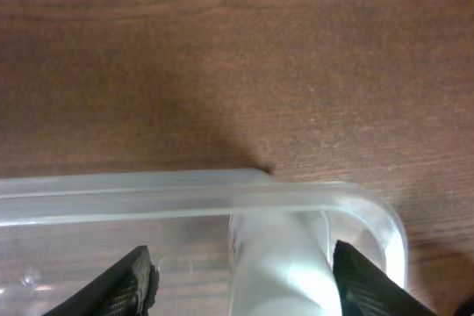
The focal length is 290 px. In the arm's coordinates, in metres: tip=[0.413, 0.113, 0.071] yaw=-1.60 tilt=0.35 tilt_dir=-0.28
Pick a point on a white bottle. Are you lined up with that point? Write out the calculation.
White bottle: at (283, 285)
Going straight down, the gripper lands at: (219, 202)
Offset right in the image ~ 0.013 m
Offset up in the image ~ 0.001 m
Image right, in the arm's axes = (cos(yaw), sin(yaw)) = (cos(-1.60), sin(-1.60)) = (-0.029, -1.000)
Image up, in the arm's axes = (-sin(yaw), cos(yaw)) = (1.000, -0.029)
Move = offset right * image right + offset up * image up = 0.013 * (-0.029, -1.000) + 0.001 * (1.000, -0.029) = (0.001, -0.013) m
Target = tip + move = (0.413, 0.113) + (0.001, -0.013) = (0.414, 0.100) m
Distance to move = sqrt(0.001**2 + (-0.013)**2) = 0.013 m
Lined up (within 0.02 m)? 0.013 < 0.02, so yes
